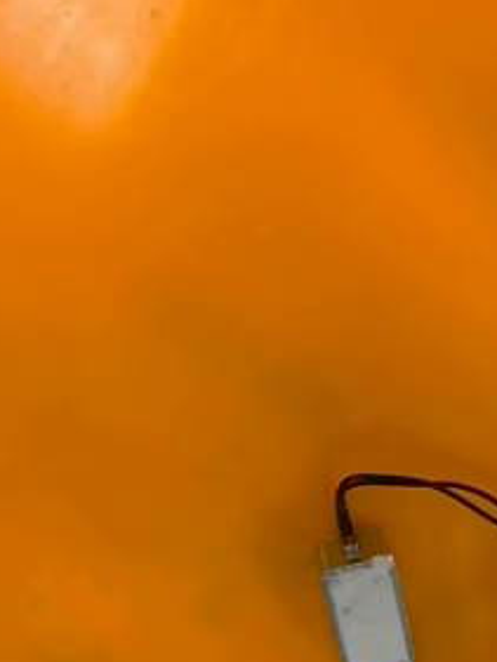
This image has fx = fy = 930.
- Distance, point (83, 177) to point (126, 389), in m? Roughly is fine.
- 0.03 m.
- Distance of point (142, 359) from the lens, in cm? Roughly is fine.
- 14 cm.
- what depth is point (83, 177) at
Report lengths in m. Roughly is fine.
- 0.13 m.
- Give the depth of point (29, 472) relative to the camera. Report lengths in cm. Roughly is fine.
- 14 cm.
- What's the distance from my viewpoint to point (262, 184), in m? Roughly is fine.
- 0.13 m.
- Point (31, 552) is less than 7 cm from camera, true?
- No.
